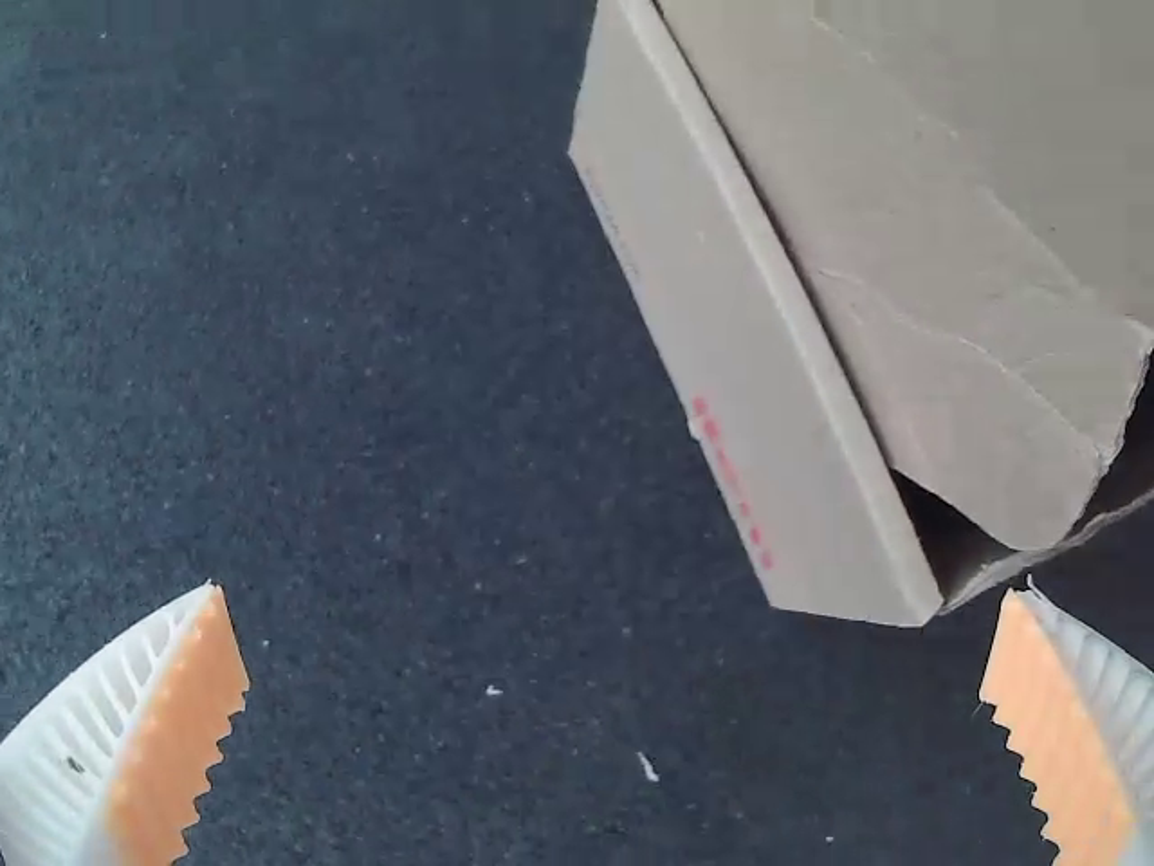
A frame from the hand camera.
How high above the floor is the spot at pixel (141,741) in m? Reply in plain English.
It's 0.135 meters up.
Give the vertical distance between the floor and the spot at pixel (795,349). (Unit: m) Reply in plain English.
It's 0.084 meters up.
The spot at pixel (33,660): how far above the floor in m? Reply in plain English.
Its height is 0.000 meters.
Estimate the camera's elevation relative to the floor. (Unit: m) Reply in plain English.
It's 0.237 meters up.
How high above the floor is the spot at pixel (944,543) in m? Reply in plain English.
It's 0.087 meters up.
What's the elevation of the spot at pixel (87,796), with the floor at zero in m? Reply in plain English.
Its height is 0.145 meters.
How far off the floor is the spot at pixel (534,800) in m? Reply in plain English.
It's 0.000 meters up.
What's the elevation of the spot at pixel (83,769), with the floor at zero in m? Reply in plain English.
Its height is 0.141 meters.
